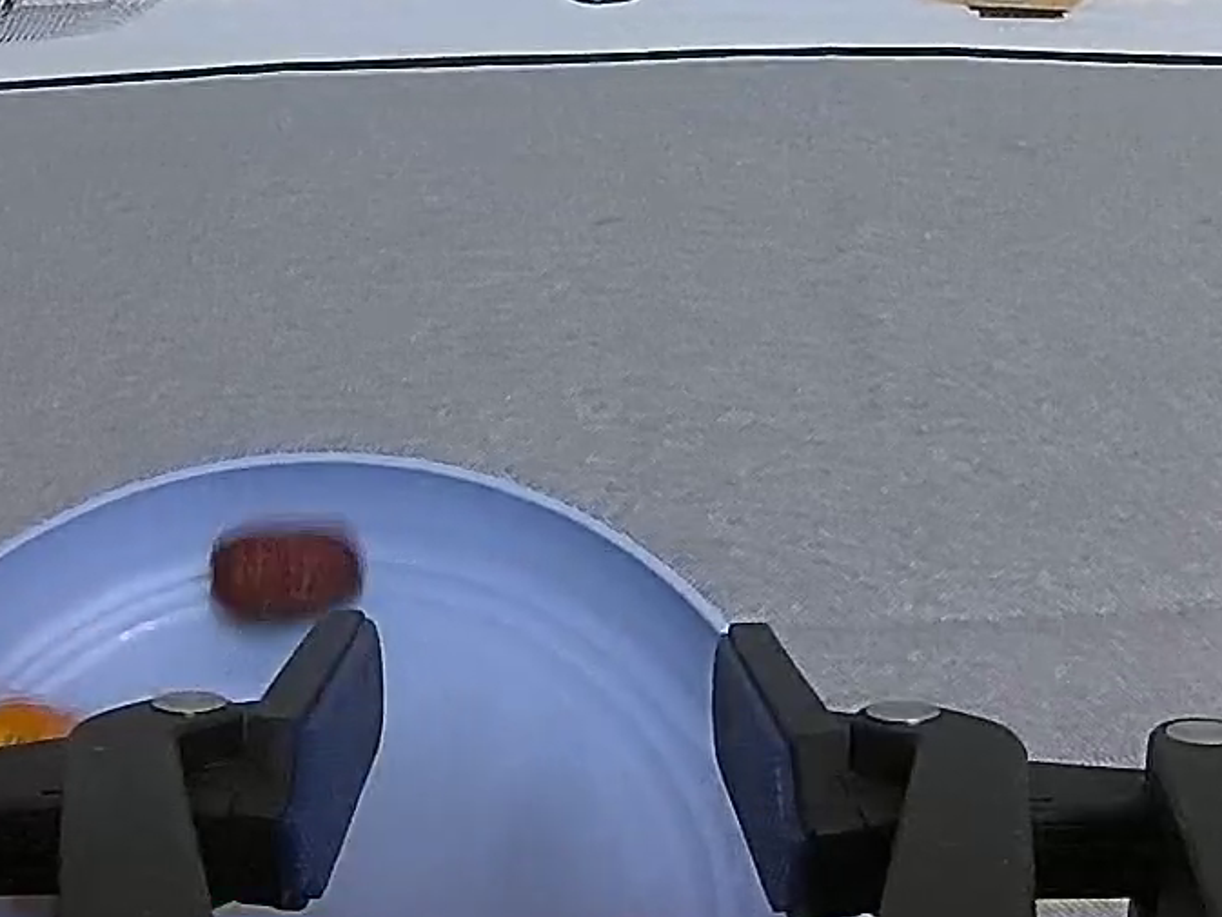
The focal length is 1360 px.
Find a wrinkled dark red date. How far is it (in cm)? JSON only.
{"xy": [293, 569], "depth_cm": 28.0}
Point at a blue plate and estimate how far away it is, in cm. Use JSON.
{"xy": [545, 798], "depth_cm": 25.1}
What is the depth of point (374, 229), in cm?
38.2
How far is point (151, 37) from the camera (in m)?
0.46
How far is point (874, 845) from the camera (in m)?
0.09
